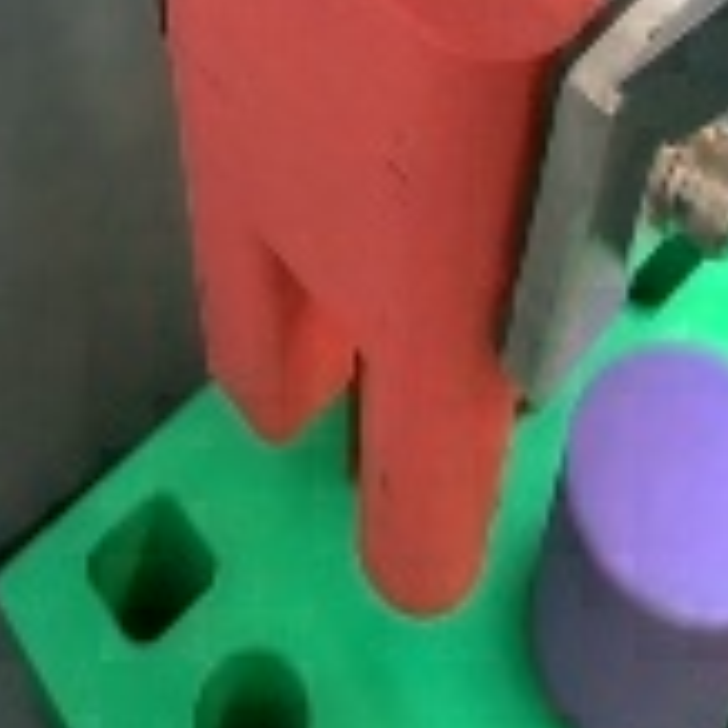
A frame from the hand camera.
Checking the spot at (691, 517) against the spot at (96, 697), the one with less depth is the spot at (691, 517).
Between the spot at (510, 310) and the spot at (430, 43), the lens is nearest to the spot at (430, 43).
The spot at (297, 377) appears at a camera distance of 20.1 cm.
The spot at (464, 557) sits 18.8 cm from the camera.
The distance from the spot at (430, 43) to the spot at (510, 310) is 3.7 cm.
